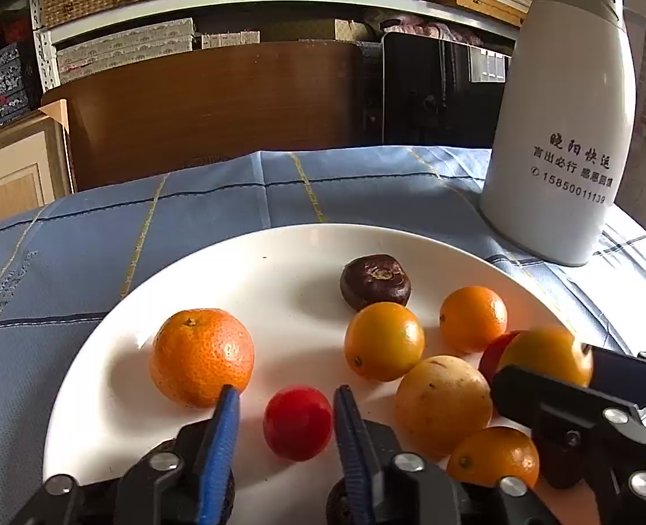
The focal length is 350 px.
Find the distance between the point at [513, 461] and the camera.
9 centimeters
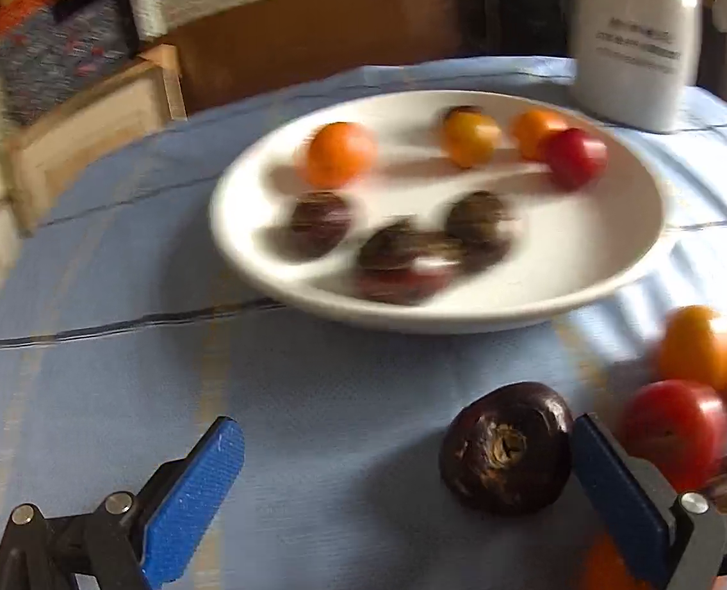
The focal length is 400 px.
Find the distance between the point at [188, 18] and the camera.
81 centimeters
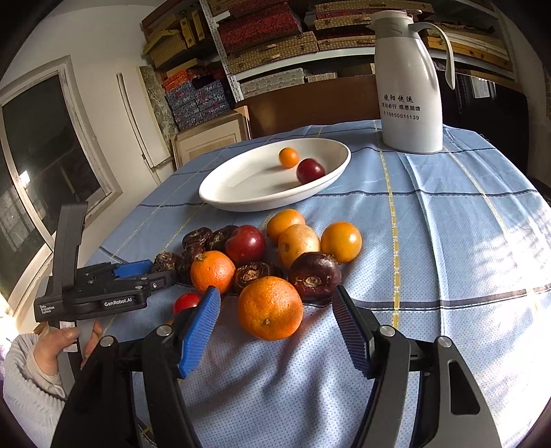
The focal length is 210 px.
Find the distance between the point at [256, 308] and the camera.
13 centimeters
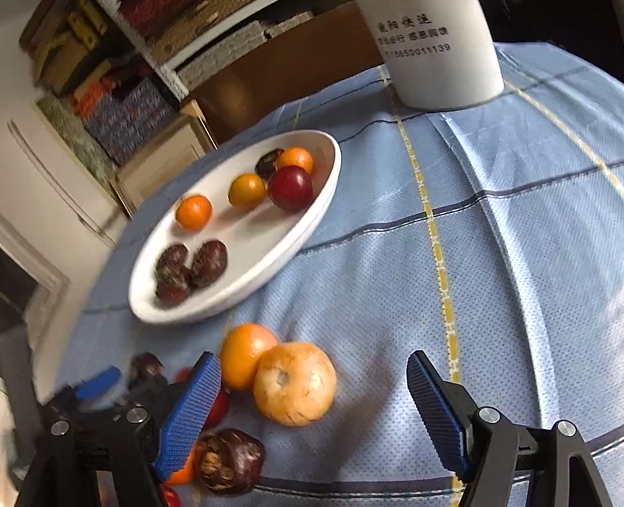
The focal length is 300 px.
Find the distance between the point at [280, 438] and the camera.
14 centimeters
